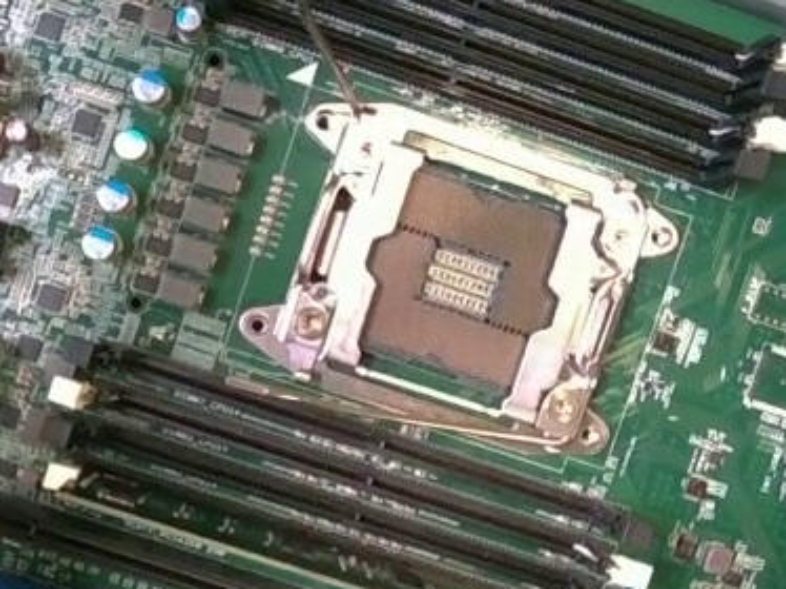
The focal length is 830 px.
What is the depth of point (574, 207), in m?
0.21
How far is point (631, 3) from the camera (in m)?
0.21
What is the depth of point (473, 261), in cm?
21.9
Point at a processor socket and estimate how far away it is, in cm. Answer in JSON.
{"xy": [469, 259], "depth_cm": 21.9}
